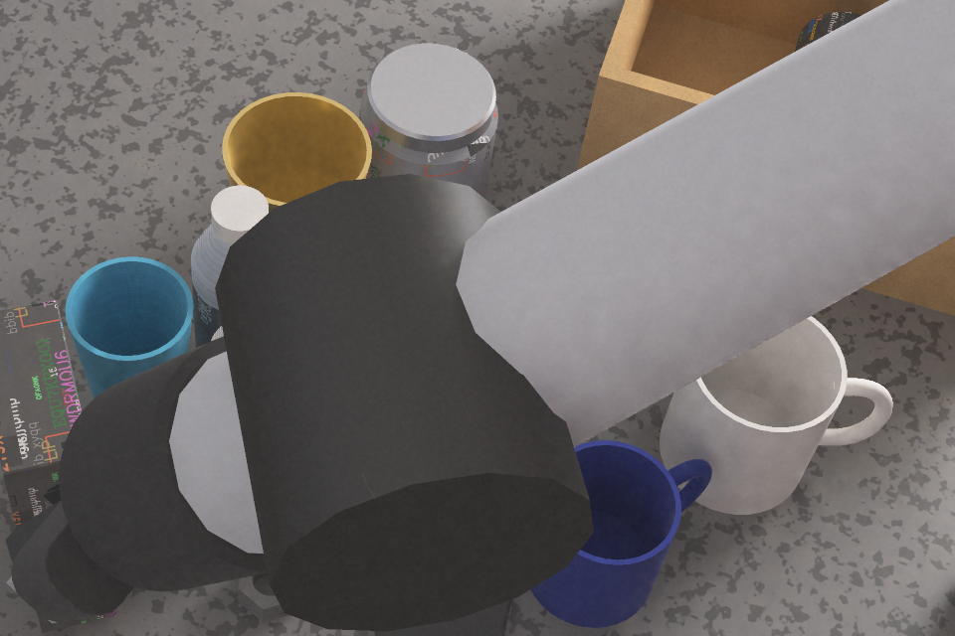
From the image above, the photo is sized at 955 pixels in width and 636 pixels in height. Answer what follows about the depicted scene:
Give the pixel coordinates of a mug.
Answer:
(773, 397)

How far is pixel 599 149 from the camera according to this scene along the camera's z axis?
109.0 cm

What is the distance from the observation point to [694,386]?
960mm

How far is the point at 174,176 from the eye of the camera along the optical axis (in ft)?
3.662

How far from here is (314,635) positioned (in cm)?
95.1

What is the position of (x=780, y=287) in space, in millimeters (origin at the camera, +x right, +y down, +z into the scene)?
(73, -7, 428)

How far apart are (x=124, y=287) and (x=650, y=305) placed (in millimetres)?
595

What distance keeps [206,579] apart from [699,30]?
79.8 cm

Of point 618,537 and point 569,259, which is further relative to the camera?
point 618,537

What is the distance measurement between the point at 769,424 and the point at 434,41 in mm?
358

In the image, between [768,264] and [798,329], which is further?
[798,329]

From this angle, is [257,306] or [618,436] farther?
[618,436]

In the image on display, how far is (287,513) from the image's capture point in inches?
15.94

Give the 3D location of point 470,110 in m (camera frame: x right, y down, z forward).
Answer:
(-0.004, -0.122, 1.042)

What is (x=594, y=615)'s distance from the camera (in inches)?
37.70

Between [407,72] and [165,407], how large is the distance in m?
0.593

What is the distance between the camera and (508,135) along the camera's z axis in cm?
116.3

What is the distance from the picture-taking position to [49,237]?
3.545 feet
